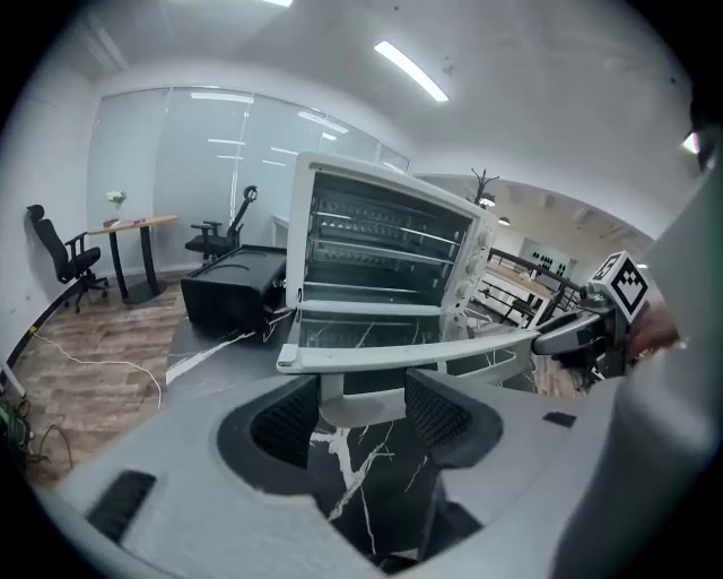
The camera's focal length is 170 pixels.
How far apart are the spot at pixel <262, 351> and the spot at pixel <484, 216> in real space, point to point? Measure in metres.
0.472
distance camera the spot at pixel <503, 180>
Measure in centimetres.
196.9
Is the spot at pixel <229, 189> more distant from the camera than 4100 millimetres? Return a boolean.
False
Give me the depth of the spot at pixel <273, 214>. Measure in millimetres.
2181
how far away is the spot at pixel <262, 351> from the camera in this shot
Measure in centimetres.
21.7
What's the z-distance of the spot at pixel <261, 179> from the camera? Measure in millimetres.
1868
